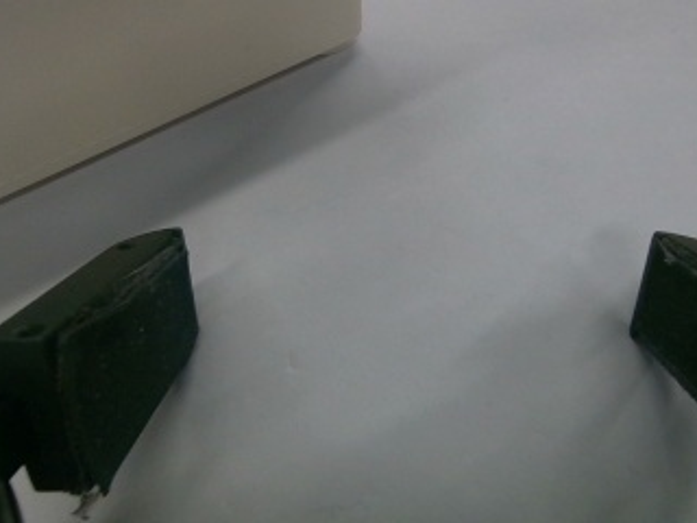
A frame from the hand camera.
What's the z-distance of the spot at [393, 449] from the camera? 8.9 centimeters
I want to know how far the spot at [687, 445] is from the camera. 8.7 centimeters
What's the camera-distance offset of the spot at [504, 173] beyond the spot at [164, 452]? 2.2 centimeters
Which is closer to the camera if you compare the spot at [147, 293] and the spot at [560, 330]? the spot at [147, 293]
Between the spot at [164, 452] and the spot at [393, 449], how far is it? 4.3 centimeters
